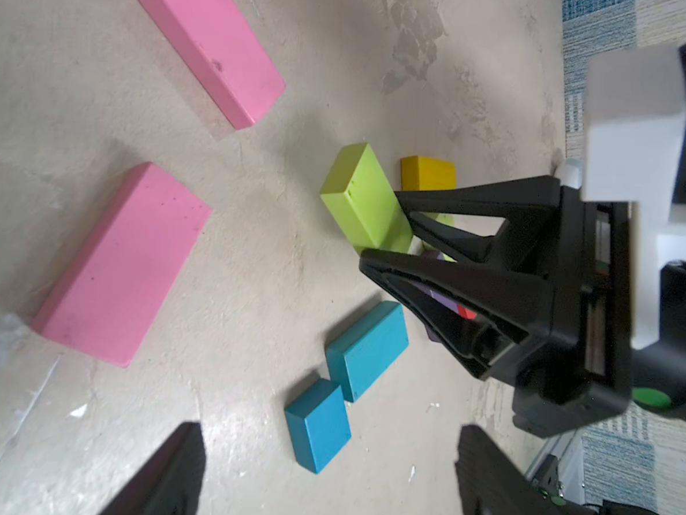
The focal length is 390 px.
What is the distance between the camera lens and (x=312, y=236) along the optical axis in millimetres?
202

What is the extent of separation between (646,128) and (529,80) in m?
0.452

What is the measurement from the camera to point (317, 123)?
0.201m

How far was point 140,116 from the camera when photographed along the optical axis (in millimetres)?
136

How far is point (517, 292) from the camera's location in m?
0.155

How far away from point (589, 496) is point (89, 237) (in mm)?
876

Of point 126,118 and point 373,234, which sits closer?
point 126,118

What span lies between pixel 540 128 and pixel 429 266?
0.443 m

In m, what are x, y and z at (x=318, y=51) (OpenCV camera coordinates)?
(-0.014, -0.104, 0.200)

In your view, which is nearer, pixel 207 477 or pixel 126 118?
pixel 126 118

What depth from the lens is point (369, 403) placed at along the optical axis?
0.810 ft

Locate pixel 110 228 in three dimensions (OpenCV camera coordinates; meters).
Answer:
(-0.073, -0.009, 0.120)

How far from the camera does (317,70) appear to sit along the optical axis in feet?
0.659

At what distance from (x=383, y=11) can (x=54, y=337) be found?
0.244m

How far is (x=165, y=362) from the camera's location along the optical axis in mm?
148

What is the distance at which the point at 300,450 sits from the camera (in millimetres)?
197

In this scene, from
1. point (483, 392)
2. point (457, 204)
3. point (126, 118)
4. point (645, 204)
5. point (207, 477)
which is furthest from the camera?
point (483, 392)

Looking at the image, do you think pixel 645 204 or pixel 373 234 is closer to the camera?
pixel 645 204

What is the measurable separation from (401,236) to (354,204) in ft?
0.123

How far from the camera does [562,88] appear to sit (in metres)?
0.607

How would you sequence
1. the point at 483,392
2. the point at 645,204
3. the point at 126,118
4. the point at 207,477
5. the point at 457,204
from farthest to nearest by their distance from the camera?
1. the point at 483,392
2. the point at 457,204
3. the point at 207,477
4. the point at 126,118
5. the point at 645,204

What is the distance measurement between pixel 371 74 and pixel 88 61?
0.159m

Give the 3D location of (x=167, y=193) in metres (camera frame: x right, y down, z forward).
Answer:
(-0.061, -0.021, 0.132)
